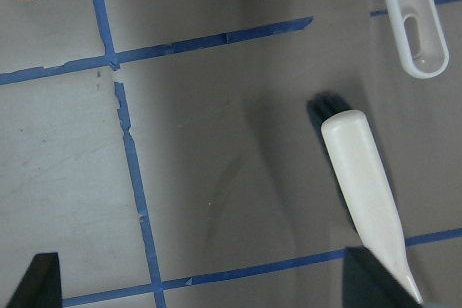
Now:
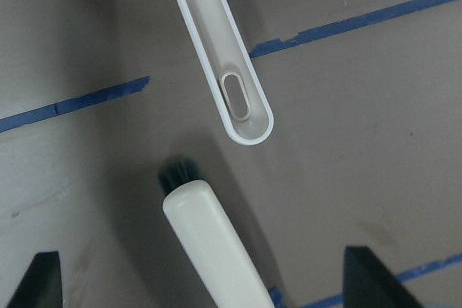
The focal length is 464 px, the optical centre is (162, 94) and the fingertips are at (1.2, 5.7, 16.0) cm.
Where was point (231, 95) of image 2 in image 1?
[409, 34]
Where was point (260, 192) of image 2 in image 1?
[394, 132]
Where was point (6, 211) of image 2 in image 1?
[172, 121]
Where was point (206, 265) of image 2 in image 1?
[350, 183]
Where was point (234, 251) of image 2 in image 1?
[377, 175]
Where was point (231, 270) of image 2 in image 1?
[371, 190]
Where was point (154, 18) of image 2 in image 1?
out of view
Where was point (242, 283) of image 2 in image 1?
[379, 203]
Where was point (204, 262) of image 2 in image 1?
[348, 181]
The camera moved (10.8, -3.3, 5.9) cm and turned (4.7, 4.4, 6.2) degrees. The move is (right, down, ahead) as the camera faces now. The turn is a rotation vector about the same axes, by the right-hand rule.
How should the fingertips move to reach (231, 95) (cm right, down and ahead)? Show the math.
In image 1: (409, 34)
Lens distortion: small
Without the rotation = (409, 34) rotated by (-4.7, -4.4, -6.2) degrees = (358, 51)
Shift in x = 358 - 231 = 127 px
Pixels from centre = 358 - 162 = 196 px
Depth = (focal length * move right - pixels from centre * move ahead) / shift = (464 * 10.8 - 196 * 5.9) / 127 = (5011.2 - 1156.4) / 127 = 3854.8 / 127 = 30.4 cm
Right of the camera = (x - centre x) * depth / focal length = (231 - 162) * 30.4 / 464 = 4.5 cm
Down from the camera = (y - centre y) * depth / focal length = (95 - 94) * 30.4 / 464 = 0.1 cm
Offset = (right, down, depth) - fingertips = (4.5, 0.1, 30.4) - (1.2, 5.7, 16.0) = (3.3, -5.6, 14.4) cm
Between the fingers? no
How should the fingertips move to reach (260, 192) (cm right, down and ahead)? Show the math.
In image 1: (394, 132)
Lens distortion: small
Without the rotation = (394, 132) rotated by (-4.7, -4.4, -6.2) degrees = (357, 146)
Shift in x = 357 - 260 = 97 px
Pixels from centre = 357 - 162 = 195 px
Depth = (focal length * move right - pixels from centre * move ahead) / shift = (464 * 10.8 - 195 * 5.9) / 97 = (5011.2 - 1150.5) / 97 = 3860.7 / 97 = 39.8 cm
Right of the camera = (x - centre x) * depth / focal length = (260 - 162) * 39.8 / 464 = 8.4 cm
Down from the camera = (y - centre y) * depth / focal length = (192 - 94) * 39.8 / 464 = 8.4 cm
Offset = (right, down, depth) - fingertips = (8.4, 8.4, 39.8) - (1.2, 5.7, 16.0) = (7.2, 2.7, 23.8) cm
Between the fingers? no
